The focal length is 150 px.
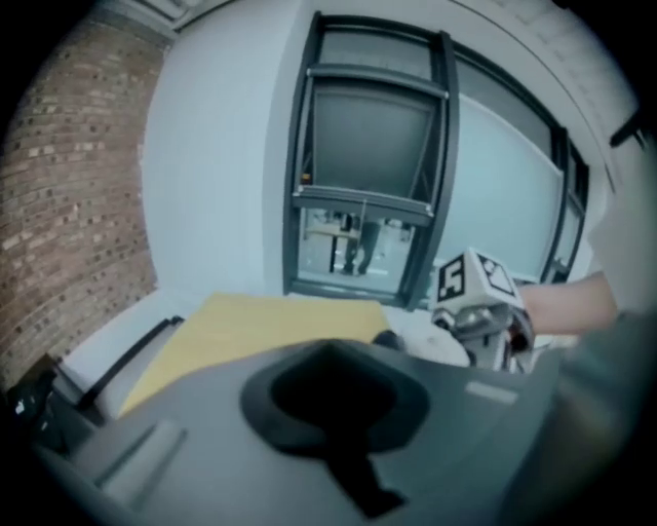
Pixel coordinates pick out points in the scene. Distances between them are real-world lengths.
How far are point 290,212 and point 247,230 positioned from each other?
291 millimetres

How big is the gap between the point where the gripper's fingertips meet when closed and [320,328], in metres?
0.316

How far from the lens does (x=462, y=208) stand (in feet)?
2.657

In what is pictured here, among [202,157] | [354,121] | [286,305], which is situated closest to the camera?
[286,305]

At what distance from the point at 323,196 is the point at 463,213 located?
931 mm

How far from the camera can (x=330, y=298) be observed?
114.6cm

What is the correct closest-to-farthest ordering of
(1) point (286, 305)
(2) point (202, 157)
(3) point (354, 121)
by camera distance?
(1) point (286, 305) → (2) point (202, 157) → (3) point (354, 121)

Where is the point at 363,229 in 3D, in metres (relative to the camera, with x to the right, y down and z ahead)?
(0.257, -0.249, 1.135)

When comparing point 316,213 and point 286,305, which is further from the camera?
point 316,213

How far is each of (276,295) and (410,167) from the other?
1.254 m

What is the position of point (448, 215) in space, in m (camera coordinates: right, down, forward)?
(0.773, -0.311, 0.845)

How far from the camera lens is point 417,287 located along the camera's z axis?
96.3 cm

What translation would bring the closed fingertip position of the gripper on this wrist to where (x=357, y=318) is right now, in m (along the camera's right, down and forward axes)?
(0.076, 0.117, 0.336)

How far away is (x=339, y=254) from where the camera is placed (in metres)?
1.257

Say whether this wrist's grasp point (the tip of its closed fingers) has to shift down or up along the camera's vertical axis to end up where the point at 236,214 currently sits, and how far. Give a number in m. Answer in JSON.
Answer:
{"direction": "up", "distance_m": 0.282}

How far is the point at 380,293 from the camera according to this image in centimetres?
116.6

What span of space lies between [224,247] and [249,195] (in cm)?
31.0

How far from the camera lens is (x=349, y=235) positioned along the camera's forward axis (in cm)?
118.3

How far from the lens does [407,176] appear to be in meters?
0.941

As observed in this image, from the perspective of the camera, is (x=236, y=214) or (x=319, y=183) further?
(x=319, y=183)

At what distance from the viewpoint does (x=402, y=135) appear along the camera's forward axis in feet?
2.661

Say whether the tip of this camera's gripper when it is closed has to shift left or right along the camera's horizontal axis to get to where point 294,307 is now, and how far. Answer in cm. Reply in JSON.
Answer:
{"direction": "left", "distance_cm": 12.0}

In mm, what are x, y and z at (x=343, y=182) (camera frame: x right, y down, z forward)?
(97, -574, 1029)

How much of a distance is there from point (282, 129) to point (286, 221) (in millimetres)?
501

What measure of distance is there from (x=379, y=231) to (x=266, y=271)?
0.834 m

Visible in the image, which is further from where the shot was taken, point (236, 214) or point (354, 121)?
point (354, 121)

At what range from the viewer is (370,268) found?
1254mm
